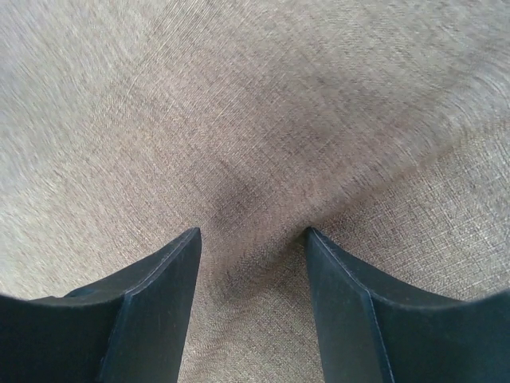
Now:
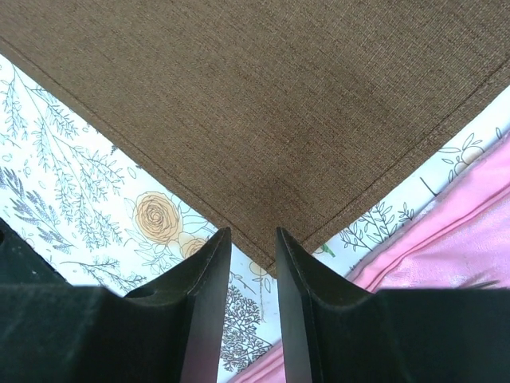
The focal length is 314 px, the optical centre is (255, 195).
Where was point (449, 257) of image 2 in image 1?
out of view
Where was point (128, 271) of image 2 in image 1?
out of view
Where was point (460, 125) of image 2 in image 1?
out of view
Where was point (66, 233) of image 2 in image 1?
out of view
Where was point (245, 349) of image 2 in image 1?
out of view
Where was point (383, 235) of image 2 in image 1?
out of view
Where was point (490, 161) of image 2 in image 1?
out of view
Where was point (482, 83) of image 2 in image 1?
out of view
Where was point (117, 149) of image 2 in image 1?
out of view
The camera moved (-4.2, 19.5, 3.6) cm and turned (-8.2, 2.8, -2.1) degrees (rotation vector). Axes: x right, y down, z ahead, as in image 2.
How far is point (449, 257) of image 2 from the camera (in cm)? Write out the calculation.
In image 1: out of view, so can't triangulate
Depth ≈ 15.8 cm
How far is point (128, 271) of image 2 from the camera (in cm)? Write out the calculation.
In image 1: out of view, so can't triangulate
Depth ≈ 24.3 cm
